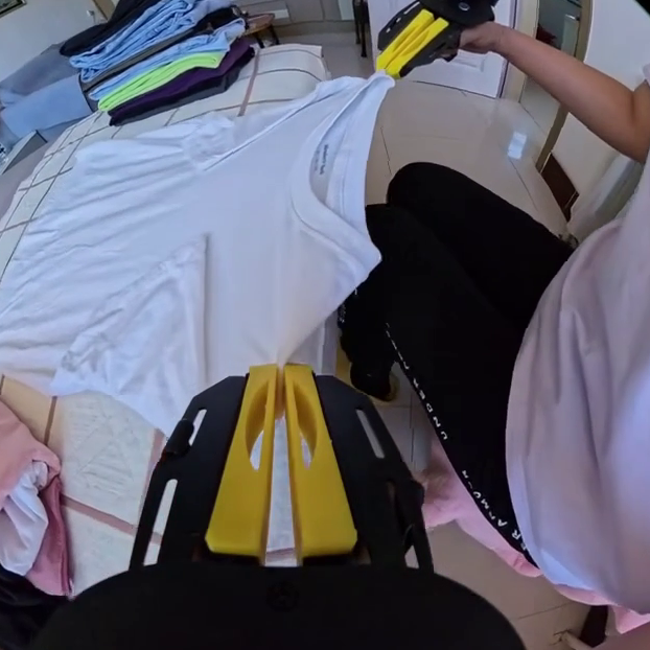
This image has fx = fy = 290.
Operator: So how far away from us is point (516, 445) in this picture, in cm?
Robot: Approximately 23.3cm
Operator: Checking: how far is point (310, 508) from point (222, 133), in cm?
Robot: Approximately 51.6cm
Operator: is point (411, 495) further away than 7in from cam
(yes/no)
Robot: No
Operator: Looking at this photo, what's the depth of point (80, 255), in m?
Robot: Approximately 0.331m
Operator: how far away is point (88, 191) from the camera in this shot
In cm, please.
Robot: Approximately 40.9cm
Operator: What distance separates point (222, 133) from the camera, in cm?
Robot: Approximately 40.2cm
